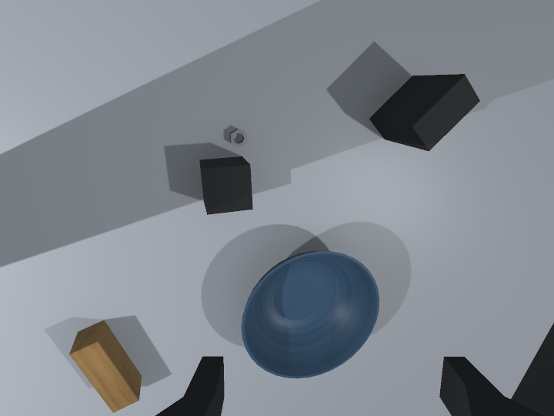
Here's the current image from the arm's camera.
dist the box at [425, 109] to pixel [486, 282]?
32.7 centimetres
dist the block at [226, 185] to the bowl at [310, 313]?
21.7 centimetres
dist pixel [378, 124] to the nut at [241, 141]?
15.0 centimetres
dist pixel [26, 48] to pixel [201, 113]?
15.3 centimetres
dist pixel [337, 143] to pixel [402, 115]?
7.7 centimetres
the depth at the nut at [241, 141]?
38.1 centimetres
